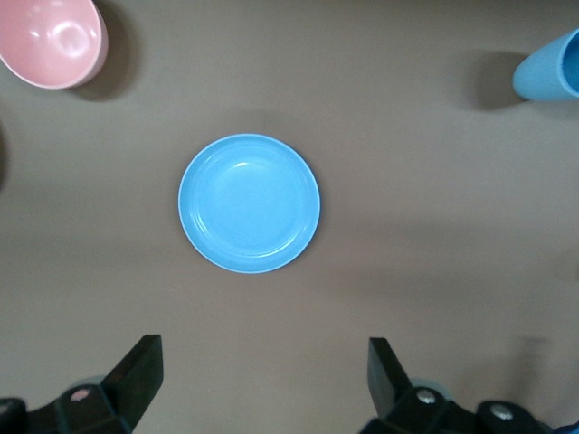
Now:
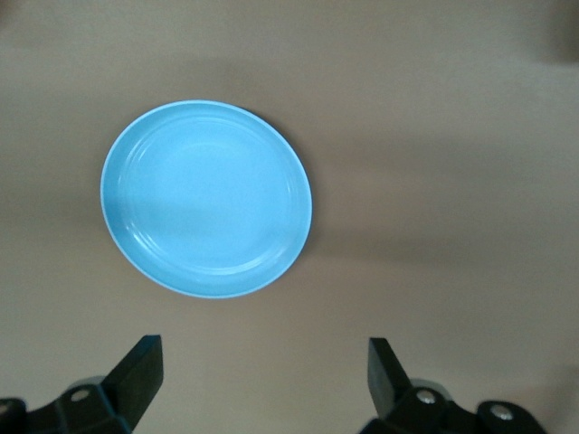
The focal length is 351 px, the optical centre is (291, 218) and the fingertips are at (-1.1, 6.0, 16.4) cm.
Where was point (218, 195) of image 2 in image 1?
[254, 199]
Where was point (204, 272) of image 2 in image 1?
[239, 254]
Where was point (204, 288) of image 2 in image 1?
[237, 265]
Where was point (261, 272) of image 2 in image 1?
[278, 257]
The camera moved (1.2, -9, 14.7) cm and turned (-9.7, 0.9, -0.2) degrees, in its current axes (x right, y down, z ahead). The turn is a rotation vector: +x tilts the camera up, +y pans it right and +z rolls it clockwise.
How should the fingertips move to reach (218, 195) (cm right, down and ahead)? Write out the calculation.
Match in image 1: (254, 199)
Lens distortion: small
Corrected for the turn = (254, 199) rotated by (9.7, -0.9, 0.2) degrees = (248, 138)
Disparity in y = 138 − 195 = -57 px
Pixels from centre = 138 − 218 = -80 px
Depth = (focal length × move down − pixels from centre × move ahead) ÷ disparity = (351 × (-9) − (-80) × 14.7) ÷ (-57) = (-3159 − (-1176)) ÷ (-57) = -1983 ÷ (-57) = 34.8 cm
Right of the camera = (x − centre x) × depth ÷ focal length = (218 − 291) × 34.8 ÷ 351 = -7.2 cm
Down from the camera = (y − centre y) × depth ÷ focal length = (195 − 218) × 34.8 ÷ 351 = -2.3 cm
Offset = (right, down, depth) − fingertips = (-7.2, -2.3, 34.8) − (-1.1, 6.0, 16.4) = (-6.1, -8.3, 18.4) cm
If I closed now, would that point be between the fingertips? no
